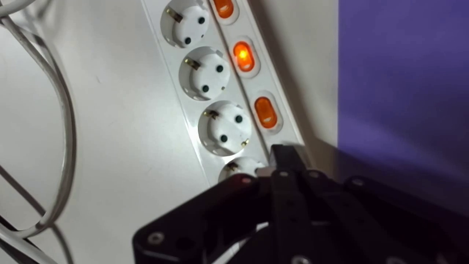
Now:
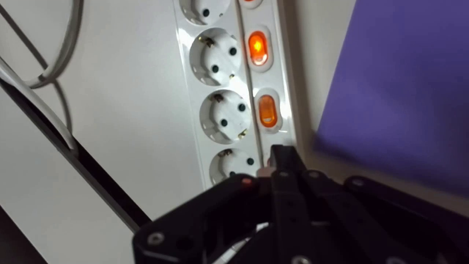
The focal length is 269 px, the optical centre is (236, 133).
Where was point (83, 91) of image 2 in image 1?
[85, 231]
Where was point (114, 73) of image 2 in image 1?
[116, 207]
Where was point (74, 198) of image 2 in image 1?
out of view
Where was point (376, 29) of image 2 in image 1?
[364, 130]
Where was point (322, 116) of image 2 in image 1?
hidden
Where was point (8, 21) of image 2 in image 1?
[1, 173]
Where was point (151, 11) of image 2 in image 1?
[146, 143]
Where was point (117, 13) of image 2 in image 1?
[113, 149]
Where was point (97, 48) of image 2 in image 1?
[95, 186]
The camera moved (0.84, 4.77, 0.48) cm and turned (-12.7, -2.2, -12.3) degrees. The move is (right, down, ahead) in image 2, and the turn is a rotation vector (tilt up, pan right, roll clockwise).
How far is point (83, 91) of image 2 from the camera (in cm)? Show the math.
Match in image 1: (85, 231)
Lens distortion: small
Without the rotation = (85, 231) rotated by (12.7, 2.2, 12.3) degrees = (94, 136)
Disparity in y = 136 - 91 = 45 px
Pixels from centre = 136 - 133 = 3 px
Depth = (focal length * move down - pixels from centre * move ahead) / disparity = (269 * 4.77 - 3 * 0.48) / 45 = (1283.13 - 1.44) / 45 = 1281.69 / 45 = 28.5 cm
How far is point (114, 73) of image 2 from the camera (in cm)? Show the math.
Match in image 1: (116, 207)
Lens distortion: small
Without the rotation = (116, 207) rotated by (12.7, 2.2, 12.3) degrees = (125, 121)
Disparity in y = 121 - 73 = 48 px
Pixels from centre = 121 - 133 = -12 px
Depth = (focal length * move down - pixels from centre * move ahead) / disparity = (269 * 4.77 - (-12) * 0.48) / 48 = (1283.13 - (-5.76)) / 48 = 1288.89 / 48 = 26.9 cm
